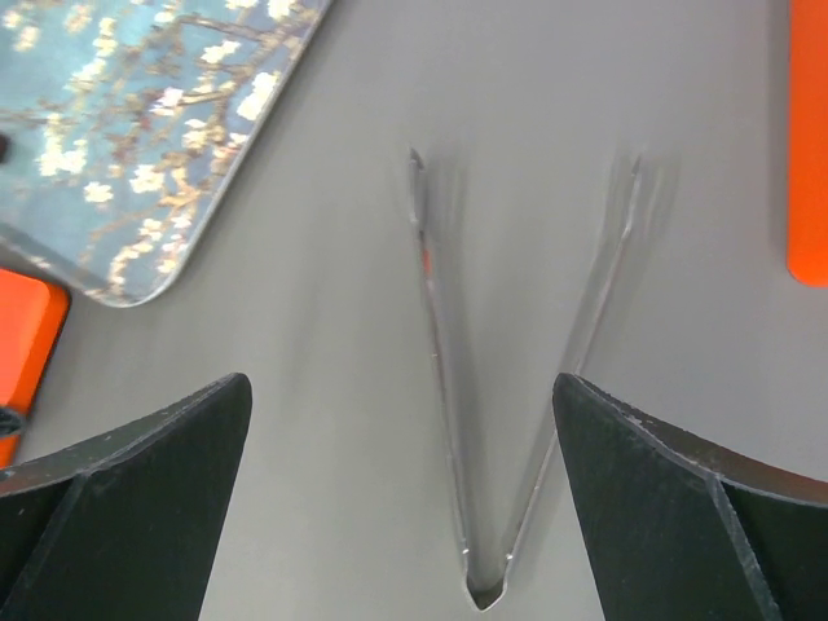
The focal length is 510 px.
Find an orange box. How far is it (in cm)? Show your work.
Pixel: (32, 304)
Edges: (34, 278), (34, 397)
Size in the image = 397 − 278 = 119 px
Real size ≈ 9.0 cm
Distance from the camera = focal length × real size / size in the image = 510 × 9.0 / 119 = 38.6 cm
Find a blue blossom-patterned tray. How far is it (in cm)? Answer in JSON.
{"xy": [136, 102], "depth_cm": 39.7}
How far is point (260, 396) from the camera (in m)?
0.336
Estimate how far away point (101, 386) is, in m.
0.363
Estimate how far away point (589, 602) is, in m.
0.275
